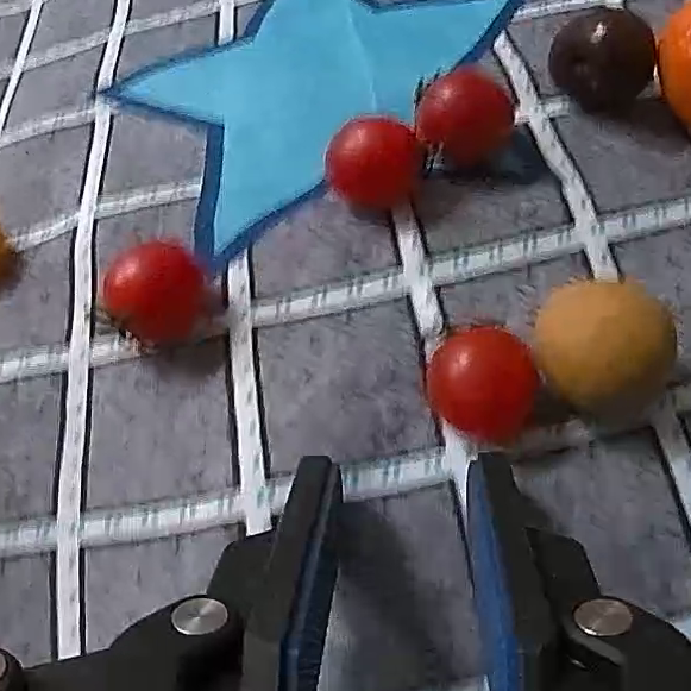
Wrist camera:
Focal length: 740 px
A grasp on the red tomato seen at (x=481, y=379) requires a jaw opening of about 2 cm.
The blue star seen at (x=322, y=57) sits 20 cm from the camera.
The estimated depth of the red tomato seen at (x=481, y=379) from the camera is 12 cm.
The distance of the red tomato seen at (x=481, y=379) from the blue star seen at (x=322, y=57) is about 12 cm.
